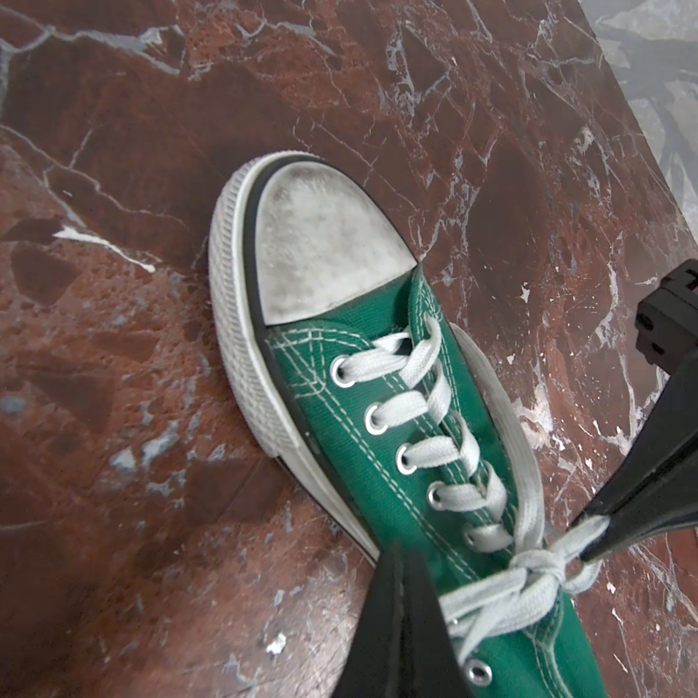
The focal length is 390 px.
**Question:** If the robot must leave behind whichever item appears nearer the bottom of the photo, which of the scuffed greyish rubber toe cap seen at column 329, row 245 or the green sneaker does it take?
**Answer:** the scuffed greyish rubber toe cap

**Question:** Picture a shutter sliding down over the image from the top. Which gets covered first: the scuffed greyish rubber toe cap seen at column 329, row 245 or the green sneaker?
**Answer:** the scuffed greyish rubber toe cap

